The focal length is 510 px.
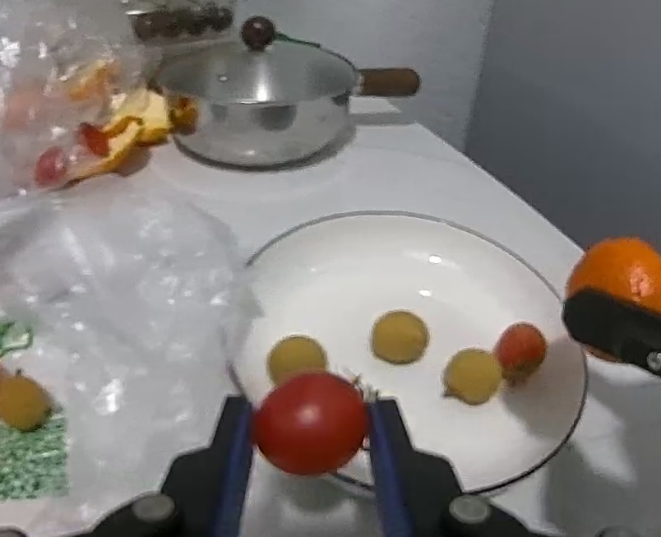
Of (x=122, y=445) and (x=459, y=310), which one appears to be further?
(x=459, y=310)

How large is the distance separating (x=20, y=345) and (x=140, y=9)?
39.8 cm

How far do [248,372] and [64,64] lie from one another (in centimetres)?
34.6

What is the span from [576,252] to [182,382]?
29.4cm

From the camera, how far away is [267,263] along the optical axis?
262mm

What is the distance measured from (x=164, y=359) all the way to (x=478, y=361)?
0.14 meters

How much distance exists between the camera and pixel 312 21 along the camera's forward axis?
65.5cm

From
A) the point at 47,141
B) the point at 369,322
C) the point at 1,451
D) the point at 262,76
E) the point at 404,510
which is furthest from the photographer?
the point at 262,76

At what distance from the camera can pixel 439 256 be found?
29.6cm

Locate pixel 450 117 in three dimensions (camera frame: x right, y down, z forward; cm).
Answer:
(22.5, -28.1, 88.9)

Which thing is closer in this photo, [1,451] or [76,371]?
[1,451]

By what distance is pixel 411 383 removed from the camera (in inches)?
9.28

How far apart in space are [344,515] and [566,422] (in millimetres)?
105

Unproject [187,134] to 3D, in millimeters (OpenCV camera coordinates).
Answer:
(-112, -106, 375)

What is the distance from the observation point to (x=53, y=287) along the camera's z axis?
0.23 metres

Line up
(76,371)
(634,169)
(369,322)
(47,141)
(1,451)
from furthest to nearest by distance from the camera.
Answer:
(634,169) > (47,141) > (369,322) > (76,371) > (1,451)

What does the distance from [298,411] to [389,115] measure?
443mm

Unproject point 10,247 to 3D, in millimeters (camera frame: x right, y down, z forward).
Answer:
(-171, -13, 231)

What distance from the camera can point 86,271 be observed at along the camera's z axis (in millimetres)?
203

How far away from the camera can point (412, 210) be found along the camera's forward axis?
36.7cm

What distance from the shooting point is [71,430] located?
0.661 ft

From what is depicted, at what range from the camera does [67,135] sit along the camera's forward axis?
0.33m
